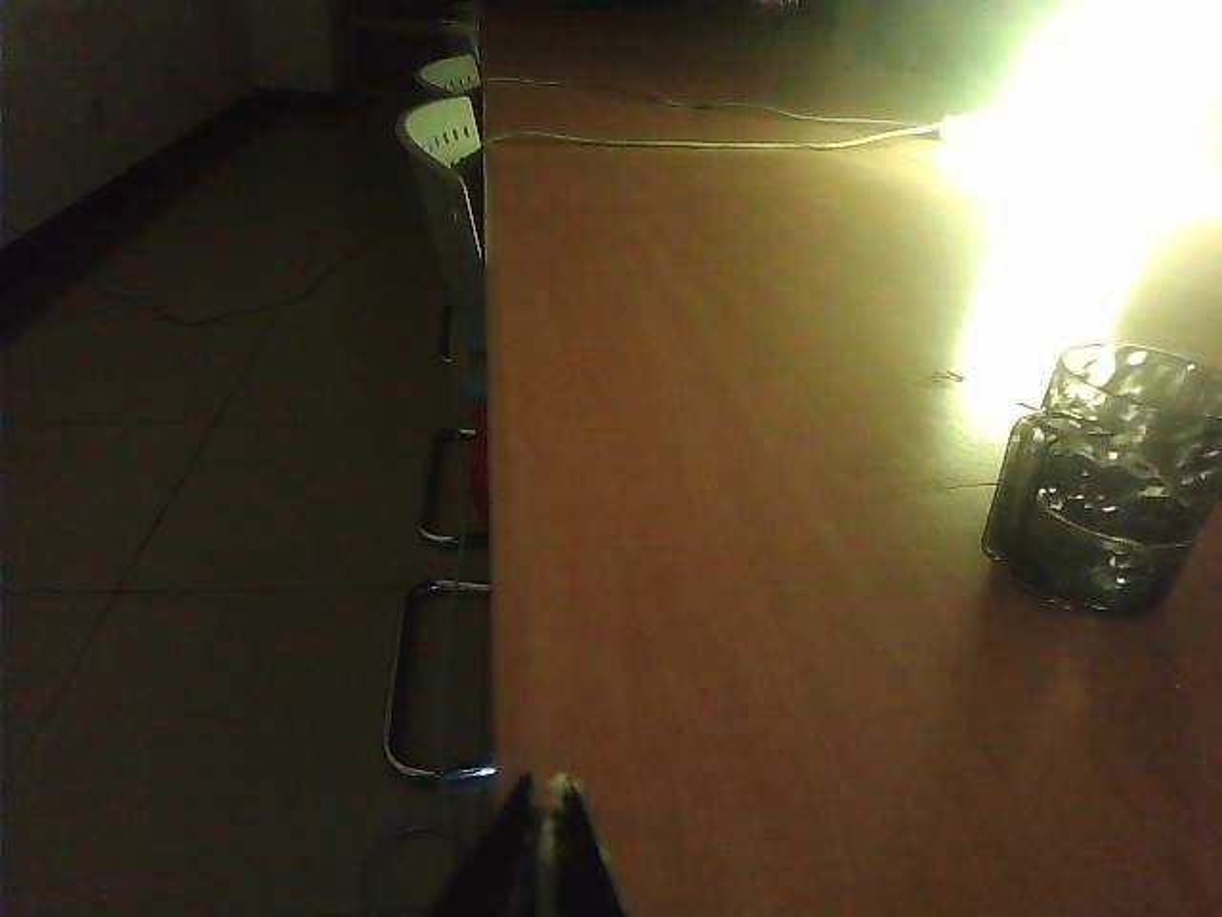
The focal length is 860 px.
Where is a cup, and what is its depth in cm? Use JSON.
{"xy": [1108, 484], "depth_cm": 35.0}
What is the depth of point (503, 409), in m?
0.509
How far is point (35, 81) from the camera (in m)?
2.984
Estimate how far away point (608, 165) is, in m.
1.176
